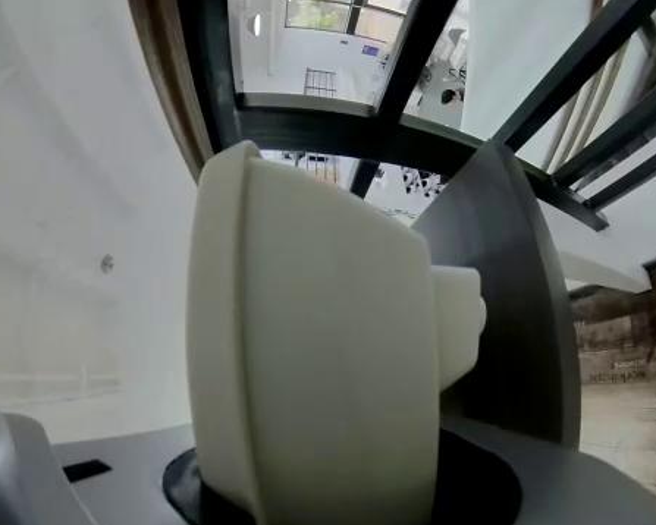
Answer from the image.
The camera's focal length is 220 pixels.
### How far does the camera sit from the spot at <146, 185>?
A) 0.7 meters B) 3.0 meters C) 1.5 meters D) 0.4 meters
B)

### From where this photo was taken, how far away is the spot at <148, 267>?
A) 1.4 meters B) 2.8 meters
B)

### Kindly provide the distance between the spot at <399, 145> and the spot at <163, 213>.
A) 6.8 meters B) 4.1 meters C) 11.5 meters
B)

